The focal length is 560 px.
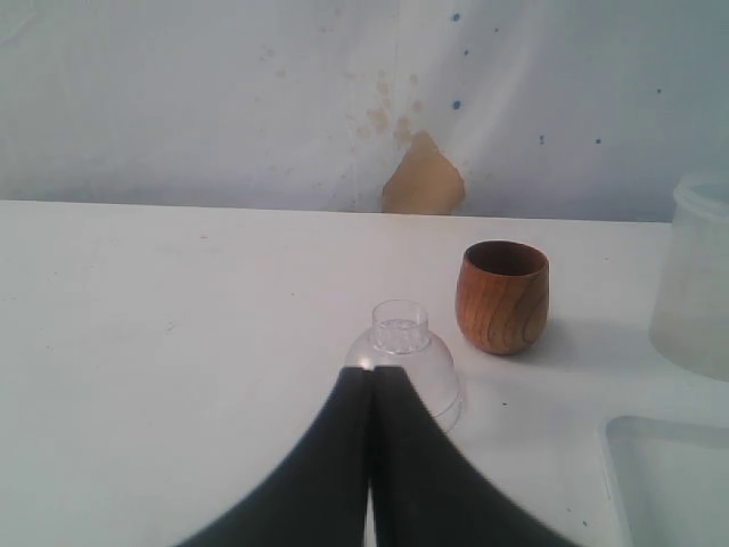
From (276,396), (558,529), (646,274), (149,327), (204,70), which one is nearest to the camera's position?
(558,529)

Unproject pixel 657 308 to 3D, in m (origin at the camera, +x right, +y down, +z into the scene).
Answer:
(0.250, 0.051, 0.480)

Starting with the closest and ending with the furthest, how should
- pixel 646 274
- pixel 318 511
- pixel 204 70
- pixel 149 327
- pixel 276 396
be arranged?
pixel 318 511
pixel 276 396
pixel 149 327
pixel 646 274
pixel 204 70

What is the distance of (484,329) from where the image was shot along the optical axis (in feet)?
1.461

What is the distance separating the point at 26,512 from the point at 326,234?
436mm

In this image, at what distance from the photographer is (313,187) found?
31.04 inches

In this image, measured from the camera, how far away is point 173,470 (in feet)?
1.178

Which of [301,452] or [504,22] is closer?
[301,452]

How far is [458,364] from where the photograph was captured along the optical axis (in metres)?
0.455

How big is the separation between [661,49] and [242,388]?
625mm

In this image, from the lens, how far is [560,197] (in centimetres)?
77.1

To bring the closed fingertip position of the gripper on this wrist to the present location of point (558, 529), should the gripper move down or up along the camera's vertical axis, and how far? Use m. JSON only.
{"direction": "down", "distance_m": 0.126}

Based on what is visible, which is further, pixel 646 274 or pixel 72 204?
pixel 72 204

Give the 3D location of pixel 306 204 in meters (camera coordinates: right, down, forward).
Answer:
(-0.081, -0.063, 0.801)

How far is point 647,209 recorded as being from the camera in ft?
2.529

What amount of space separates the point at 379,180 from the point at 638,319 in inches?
14.98

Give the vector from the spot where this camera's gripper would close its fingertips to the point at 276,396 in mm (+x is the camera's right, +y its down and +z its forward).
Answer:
(-67, 79, 302)

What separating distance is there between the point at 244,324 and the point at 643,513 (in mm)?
337

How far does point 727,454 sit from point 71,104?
2.651 feet

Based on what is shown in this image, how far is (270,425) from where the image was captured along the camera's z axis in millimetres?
393

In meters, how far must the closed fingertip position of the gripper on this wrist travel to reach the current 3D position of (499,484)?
0.266

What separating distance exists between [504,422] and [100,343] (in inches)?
13.31

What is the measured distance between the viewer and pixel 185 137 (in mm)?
769

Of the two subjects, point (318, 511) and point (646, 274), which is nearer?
point (318, 511)

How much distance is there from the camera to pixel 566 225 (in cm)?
72.6

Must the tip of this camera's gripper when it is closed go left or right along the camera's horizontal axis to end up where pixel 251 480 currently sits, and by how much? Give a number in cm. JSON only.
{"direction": "left", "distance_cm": 7.1}

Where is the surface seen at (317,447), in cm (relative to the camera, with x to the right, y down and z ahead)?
(-0.7, 2.9, 8.3)
